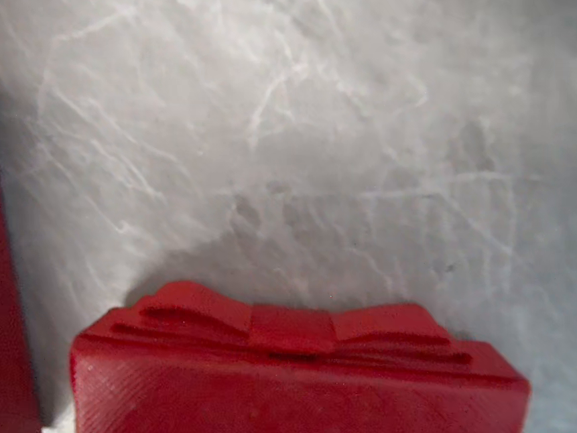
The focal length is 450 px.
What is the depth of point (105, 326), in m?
0.087
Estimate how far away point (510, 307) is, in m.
0.102
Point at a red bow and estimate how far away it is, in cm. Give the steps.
Location: (187, 313)
Opposite edges: (130, 307), (454, 340)
Size in pixels = √((454 - 130)² + (340 - 307)²) = 326 px
Actual size ≈ 6.3 cm
Distance = focal length × actual size / size in pixels = 450 × 6.3 / 326 = 8.7 cm
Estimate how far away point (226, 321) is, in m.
0.087
